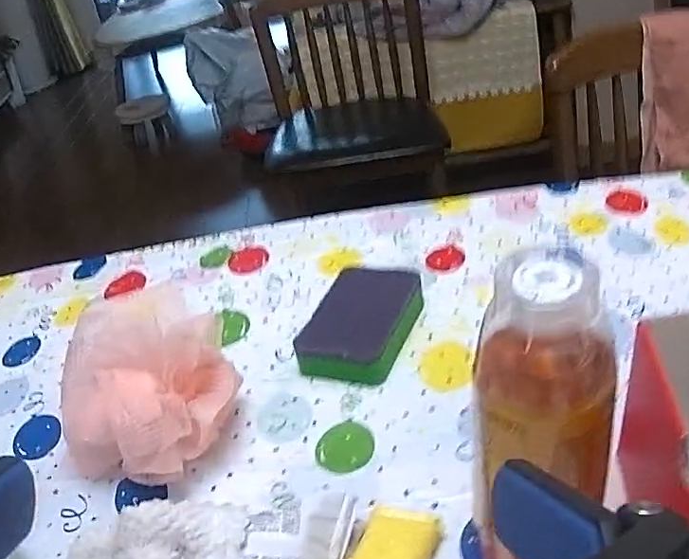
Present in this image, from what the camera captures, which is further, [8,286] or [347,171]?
[347,171]

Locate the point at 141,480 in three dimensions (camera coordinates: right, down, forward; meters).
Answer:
(-0.133, 0.134, 0.444)

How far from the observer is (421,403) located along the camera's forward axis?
1.590 feet

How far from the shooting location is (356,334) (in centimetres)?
51.6

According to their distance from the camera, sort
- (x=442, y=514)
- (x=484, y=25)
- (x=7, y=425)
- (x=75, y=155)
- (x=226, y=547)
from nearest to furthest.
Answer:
(x=226, y=547), (x=442, y=514), (x=7, y=425), (x=484, y=25), (x=75, y=155)

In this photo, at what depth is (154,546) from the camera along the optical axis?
34.9cm

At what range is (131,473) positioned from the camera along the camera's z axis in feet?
1.37

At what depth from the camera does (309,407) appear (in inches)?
19.63

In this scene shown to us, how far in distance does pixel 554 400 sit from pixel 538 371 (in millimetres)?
14

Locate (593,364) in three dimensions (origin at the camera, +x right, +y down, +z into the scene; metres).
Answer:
(0.102, 0.034, 0.274)

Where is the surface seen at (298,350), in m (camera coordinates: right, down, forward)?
(-0.034, 0.051, 0.515)

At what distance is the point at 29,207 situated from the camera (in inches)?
113.89

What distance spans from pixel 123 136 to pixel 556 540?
3533mm

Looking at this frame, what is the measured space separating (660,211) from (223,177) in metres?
2.26

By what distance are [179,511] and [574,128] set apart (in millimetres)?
925

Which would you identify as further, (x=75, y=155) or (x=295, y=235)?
(x=75, y=155)

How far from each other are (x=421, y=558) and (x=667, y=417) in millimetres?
151

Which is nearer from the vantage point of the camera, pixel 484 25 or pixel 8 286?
pixel 8 286

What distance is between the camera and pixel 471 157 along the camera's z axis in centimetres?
208.5

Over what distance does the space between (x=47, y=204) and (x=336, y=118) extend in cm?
163.6

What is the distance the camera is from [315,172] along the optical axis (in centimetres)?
161.9

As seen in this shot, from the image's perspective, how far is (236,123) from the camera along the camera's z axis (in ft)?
8.82

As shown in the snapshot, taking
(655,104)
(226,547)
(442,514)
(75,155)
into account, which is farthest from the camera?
(75,155)
